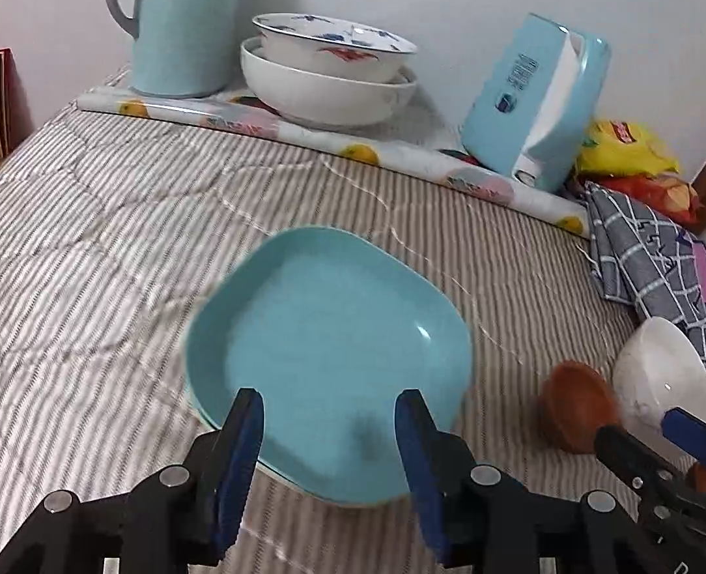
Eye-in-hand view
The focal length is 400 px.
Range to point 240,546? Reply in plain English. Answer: Point 240,546 lies at roughly 165 mm from the camera.
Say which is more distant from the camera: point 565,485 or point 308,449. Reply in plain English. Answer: Of the pair point 565,485 and point 308,449, the one farther out is point 565,485.
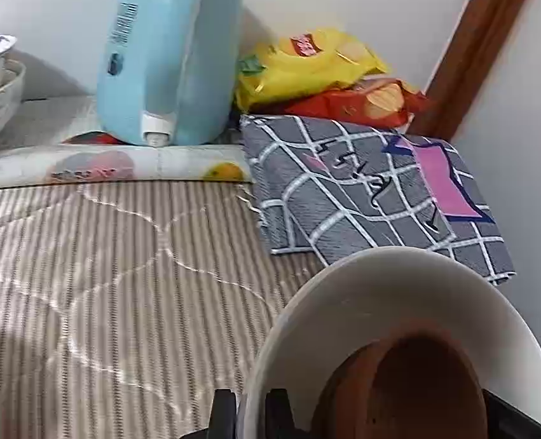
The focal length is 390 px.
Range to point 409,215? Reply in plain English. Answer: Point 409,215 lies at roughly 366 mm from the camera.
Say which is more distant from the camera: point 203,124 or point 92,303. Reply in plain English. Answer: Of the pair point 203,124 and point 92,303, the one farther out is point 203,124.
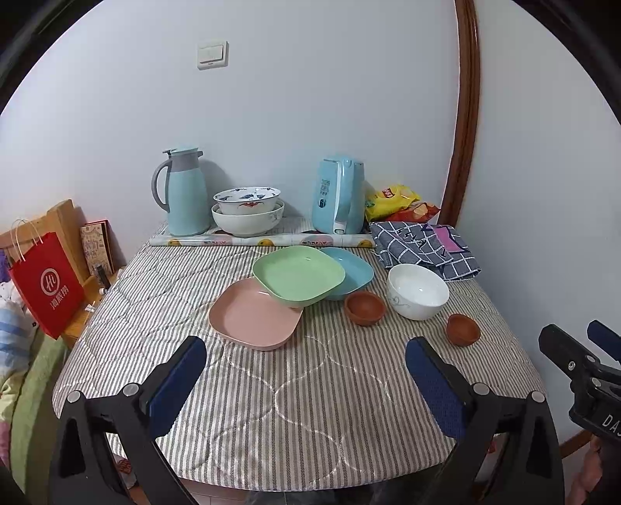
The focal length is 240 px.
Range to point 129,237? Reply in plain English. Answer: Point 129,237 lies at roughly 716 mm from the camera.
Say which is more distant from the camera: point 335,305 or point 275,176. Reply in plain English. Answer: Of the pair point 335,305 and point 275,176, the one farther out is point 275,176.
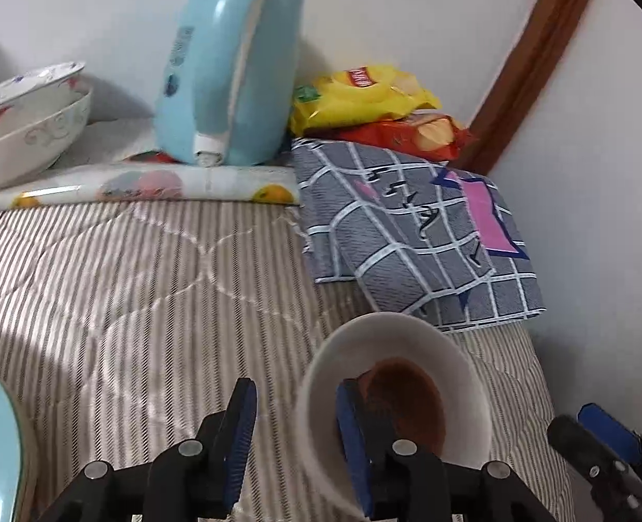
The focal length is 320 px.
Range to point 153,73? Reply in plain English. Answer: Point 153,73 lies at roughly 328 mm from the camera.
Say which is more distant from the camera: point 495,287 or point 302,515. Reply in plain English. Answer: Of the pair point 495,287 and point 302,515, the one farther out is point 495,287.
